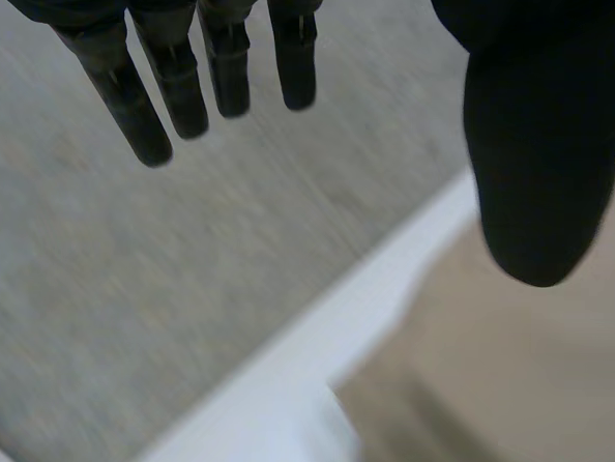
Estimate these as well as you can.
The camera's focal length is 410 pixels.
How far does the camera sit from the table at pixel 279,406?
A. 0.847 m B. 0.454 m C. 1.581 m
B

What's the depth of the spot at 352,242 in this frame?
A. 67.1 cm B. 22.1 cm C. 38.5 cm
A

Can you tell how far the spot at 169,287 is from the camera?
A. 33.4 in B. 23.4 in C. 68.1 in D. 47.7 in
B

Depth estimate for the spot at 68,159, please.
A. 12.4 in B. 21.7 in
B

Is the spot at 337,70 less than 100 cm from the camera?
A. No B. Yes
B

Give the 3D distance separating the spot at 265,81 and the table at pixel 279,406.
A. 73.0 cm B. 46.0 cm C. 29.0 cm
B

